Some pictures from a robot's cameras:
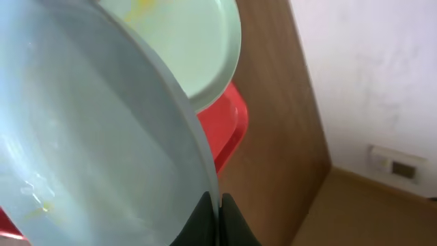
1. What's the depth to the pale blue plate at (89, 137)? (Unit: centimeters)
The camera is 11.4 cm from the pale blue plate at (89, 137).
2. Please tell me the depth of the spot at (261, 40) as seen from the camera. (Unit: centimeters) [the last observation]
The spot at (261, 40) sits about 40.8 cm away.
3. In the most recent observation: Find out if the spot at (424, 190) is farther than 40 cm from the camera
Yes.
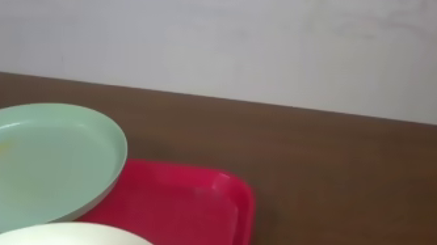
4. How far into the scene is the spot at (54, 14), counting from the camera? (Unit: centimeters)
62.7 cm or so.
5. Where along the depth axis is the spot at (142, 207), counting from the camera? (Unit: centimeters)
It's roughly 39.1 cm from the lens.
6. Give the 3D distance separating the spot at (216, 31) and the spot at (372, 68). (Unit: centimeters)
Roughly 21.9 cm in a straight line.
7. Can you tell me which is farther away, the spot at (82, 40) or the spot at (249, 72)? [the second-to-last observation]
My answer is the spot at (249, 72).
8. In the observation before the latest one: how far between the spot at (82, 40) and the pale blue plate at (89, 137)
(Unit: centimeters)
roughly 4.8 cm
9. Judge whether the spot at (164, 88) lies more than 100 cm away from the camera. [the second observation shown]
No.
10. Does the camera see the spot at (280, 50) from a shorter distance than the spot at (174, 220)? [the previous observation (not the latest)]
No.
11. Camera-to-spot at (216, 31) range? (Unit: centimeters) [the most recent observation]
It's about 59.4 cm away.
